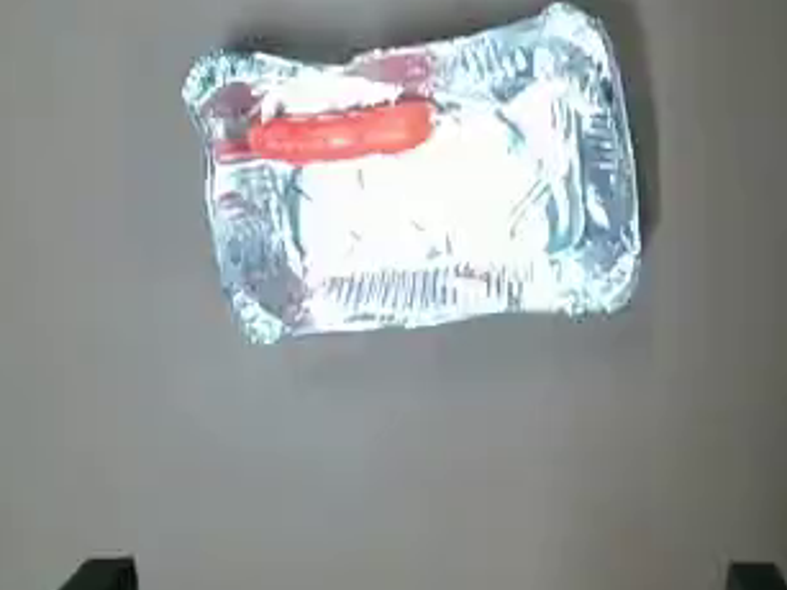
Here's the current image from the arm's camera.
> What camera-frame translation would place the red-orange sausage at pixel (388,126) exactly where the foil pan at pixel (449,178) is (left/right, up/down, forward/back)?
Right: 1.3 inches, down: 1.0 inches, forward: 0.4 inches.
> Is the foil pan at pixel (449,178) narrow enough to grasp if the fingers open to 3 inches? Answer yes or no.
No.
